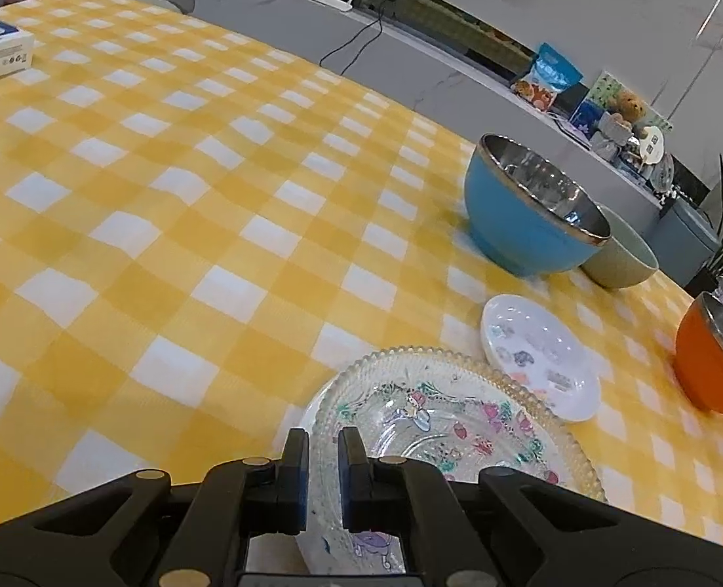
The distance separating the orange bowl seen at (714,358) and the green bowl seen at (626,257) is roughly 122 millimetres.
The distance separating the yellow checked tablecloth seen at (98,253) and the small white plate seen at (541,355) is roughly 260 millimetres.
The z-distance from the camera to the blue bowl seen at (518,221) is 316 millimetres.
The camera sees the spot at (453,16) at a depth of 1595 millimetres.
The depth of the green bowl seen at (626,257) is 392 millimetres.
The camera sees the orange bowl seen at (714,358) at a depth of 336 millimetres.
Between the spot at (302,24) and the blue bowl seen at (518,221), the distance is 1486 millimetres.
